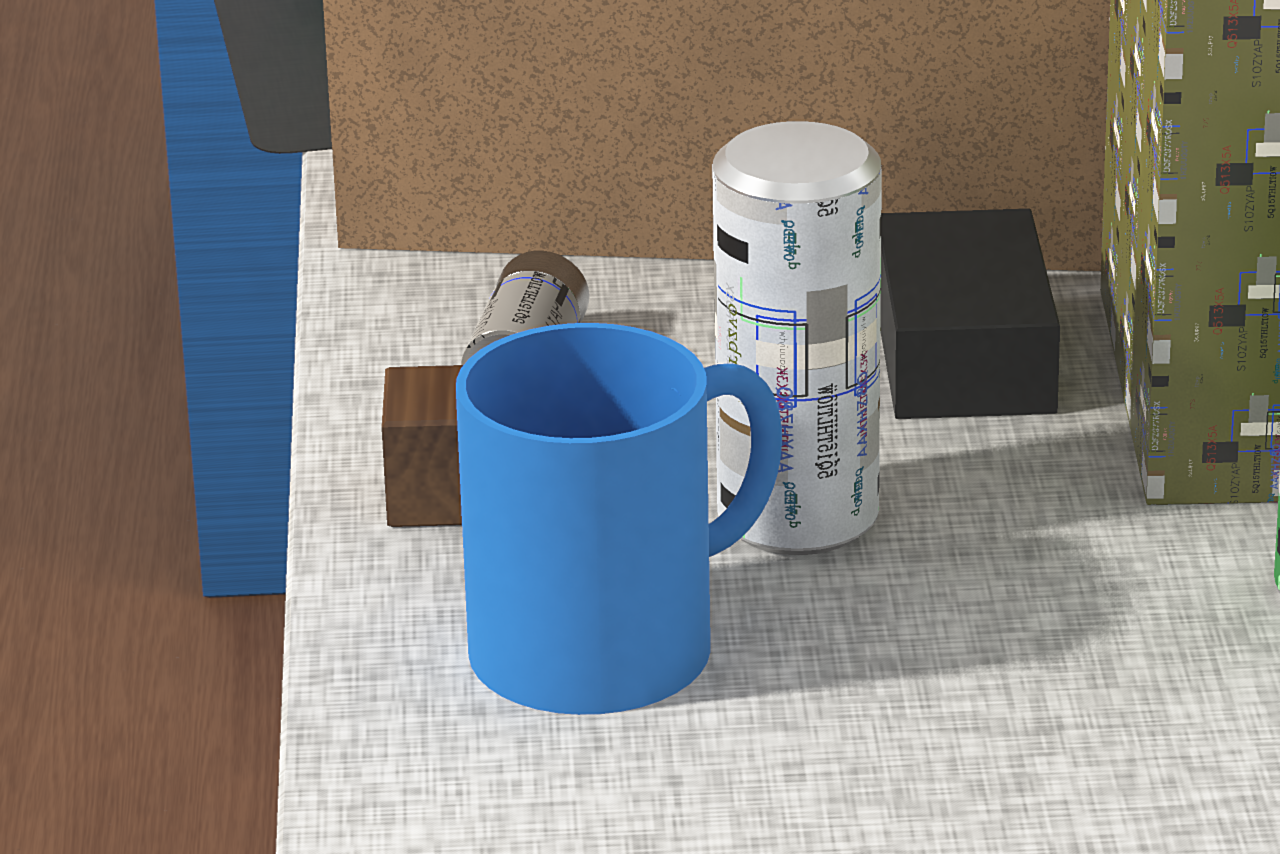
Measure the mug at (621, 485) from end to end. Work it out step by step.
True span ≈ 11.9 cm
Edges: (614, 324), (632, 708)
Span in the image = √((632 - 614)² + (708 - 324)²) = 384 px
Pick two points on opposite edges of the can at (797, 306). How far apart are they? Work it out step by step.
True span ≈ 14.0 cm
Edges: (797, 121), (797, 554)
Span in the image = 554 - 121 = 433 px
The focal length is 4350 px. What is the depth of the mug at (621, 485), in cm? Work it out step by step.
Distance = focal length · true span / span in the image = 4350 · 11.9 / 384 = 134.8 cm
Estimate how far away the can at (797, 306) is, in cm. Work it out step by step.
Distance = focal length · true span / span in the image = 4350 · 14.0 / 433 = 140.6 cm
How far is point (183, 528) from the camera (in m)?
3.307
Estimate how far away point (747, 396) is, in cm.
135.6
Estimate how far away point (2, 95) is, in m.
4.000
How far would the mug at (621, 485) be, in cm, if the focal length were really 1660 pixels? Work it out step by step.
Distance = focal length · true span / span in the image = 1660 · 11.9 / 384 = 51.4 cm
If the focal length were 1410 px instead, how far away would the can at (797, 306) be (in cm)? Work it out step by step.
Distance = focal length · true span / span in the image = 1410 · 14.0 / 433 = 45.6 cm
